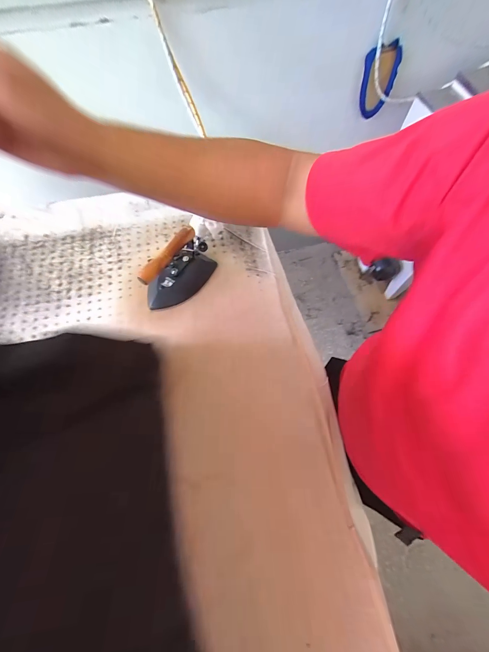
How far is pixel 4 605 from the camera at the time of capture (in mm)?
362

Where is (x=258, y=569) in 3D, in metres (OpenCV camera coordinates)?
(0.023, 0.410, 0.471)

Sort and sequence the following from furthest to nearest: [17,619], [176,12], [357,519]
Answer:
1. [176,12]
2. [357,519]
3. [17,619]

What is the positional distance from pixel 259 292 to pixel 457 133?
494 mm

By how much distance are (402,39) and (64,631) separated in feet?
5.17

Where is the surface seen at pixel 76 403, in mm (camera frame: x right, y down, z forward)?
(-322, 147, 534)

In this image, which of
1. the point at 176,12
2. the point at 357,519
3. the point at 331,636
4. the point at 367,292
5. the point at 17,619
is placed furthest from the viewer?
the point at 367,292

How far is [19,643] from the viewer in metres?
0.34

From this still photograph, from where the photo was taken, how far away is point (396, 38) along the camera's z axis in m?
0.87

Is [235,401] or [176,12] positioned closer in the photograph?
[235,401]

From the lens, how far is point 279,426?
609mm

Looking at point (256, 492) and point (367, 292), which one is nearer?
point (256, 492)

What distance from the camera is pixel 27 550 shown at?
1.356 feet

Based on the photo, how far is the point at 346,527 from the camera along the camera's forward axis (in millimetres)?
493

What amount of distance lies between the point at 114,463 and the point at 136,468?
0.04m

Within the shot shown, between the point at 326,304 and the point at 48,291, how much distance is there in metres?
1.30

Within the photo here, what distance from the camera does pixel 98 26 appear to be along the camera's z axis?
687mm

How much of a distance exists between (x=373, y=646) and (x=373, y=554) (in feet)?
0.37

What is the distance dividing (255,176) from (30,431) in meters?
0.56

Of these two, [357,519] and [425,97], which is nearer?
[357,519]

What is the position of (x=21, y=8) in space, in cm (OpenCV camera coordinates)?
(-51.2, -73.1, 64.3)

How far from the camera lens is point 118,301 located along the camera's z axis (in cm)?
67.9

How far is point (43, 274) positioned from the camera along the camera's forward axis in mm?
711
